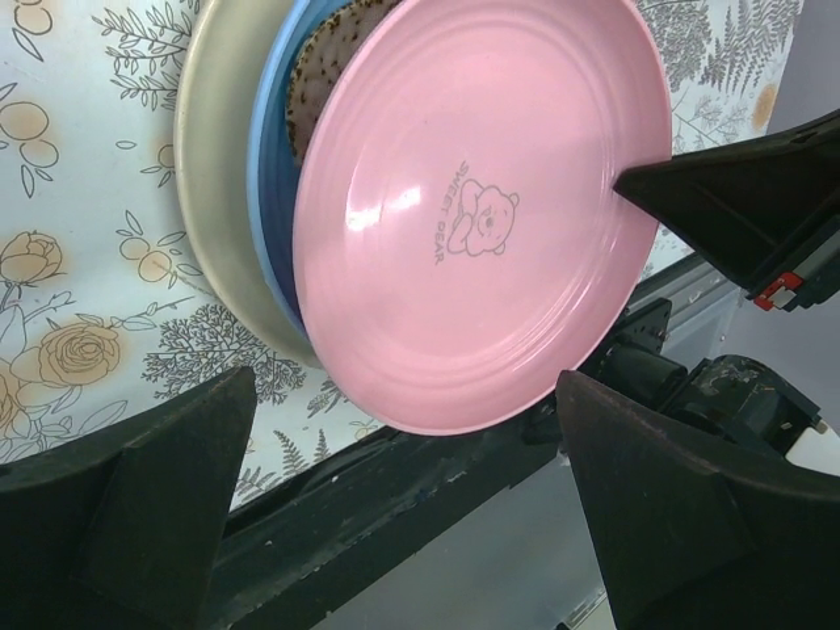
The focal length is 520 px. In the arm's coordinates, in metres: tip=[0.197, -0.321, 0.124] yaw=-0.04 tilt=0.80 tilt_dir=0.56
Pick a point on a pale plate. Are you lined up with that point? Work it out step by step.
Pale plate: at (470, 252)
Going straight down, the gripper lands at: (311, 319)
Offset right in the image ≈ 0.091 m
Offset up in the image ≈ 0.003 m
Image right, in the arm's axes = (cos(yaw), sin(yaw)) = (cos(-0.04), sin(-0.04)) = (0.999, -0.040)
Image up, in the arm's axes = (-sin(yaw), cos(yaw)) = (0.040, 0.999)
Move = offset right × image right + offset up × image up = 0.091 × (0.999, -0.040) + 0.003 × (0.040, 0.999) = (0.091, -0.001) m
Target = tip + move = (0.197, -0.321) + (0.091, -0.001) = (0.288, -0.322) m
Length of the move = √(0.091² + (-0.001)²) = 0.091 m
Lined up (within 0.02 m)? 0.091 ≥ 0.02, so no
